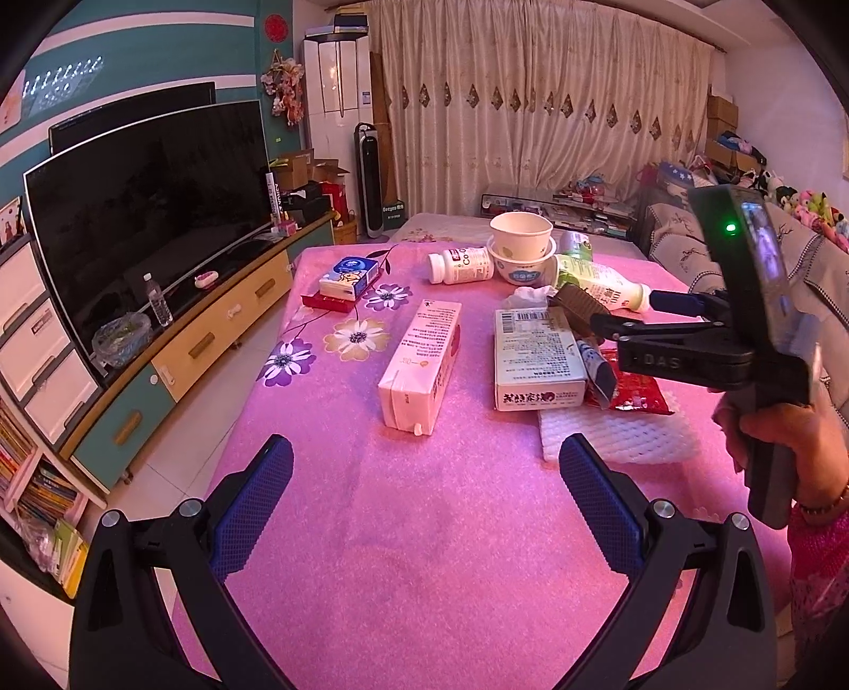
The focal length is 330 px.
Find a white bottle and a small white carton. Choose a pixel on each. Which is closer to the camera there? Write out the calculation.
White bottle: pixel (452, 267), depth ≈ 41.3 cm
Small white carton: pixel (540, 372), depth ≈ 24.8 cm
Compare the depths: 24.8 < 41.3
Answer: small white carton
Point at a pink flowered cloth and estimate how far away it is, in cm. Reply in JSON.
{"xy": [443, 561], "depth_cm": 17.7}
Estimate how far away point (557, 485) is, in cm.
21.4
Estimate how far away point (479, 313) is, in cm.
38.6
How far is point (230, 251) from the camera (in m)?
1.559
